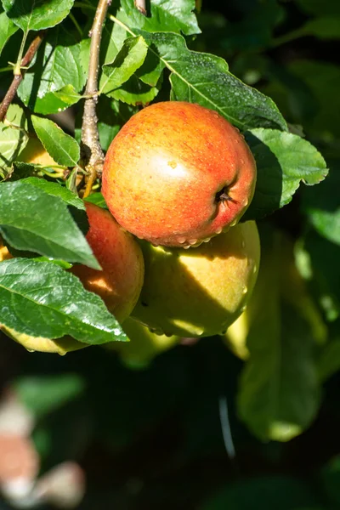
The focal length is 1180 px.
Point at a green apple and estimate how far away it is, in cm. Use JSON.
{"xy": [200, 284], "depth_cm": 60.8}
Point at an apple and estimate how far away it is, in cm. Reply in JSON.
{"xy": [178, 174], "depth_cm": 52.1}
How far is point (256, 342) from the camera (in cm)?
87.4
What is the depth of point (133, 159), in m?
0.525
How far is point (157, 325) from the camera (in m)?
0.621
